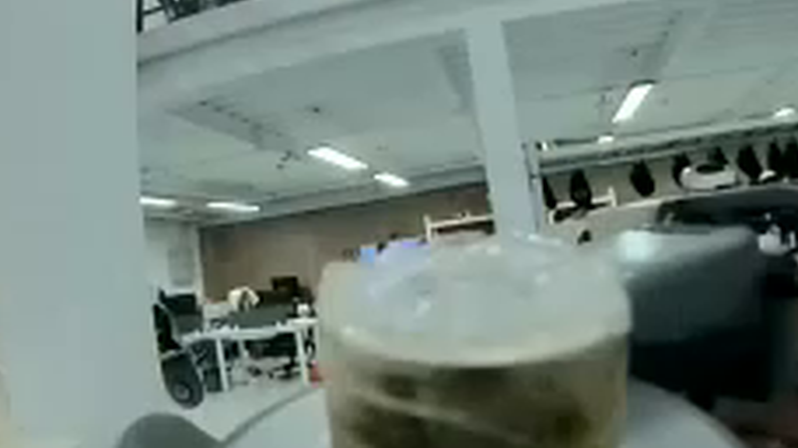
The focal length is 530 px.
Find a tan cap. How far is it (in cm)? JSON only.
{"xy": [474, 432], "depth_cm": 6.5}
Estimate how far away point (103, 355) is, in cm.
94.5
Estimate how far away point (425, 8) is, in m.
2.982
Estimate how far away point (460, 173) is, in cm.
568.0
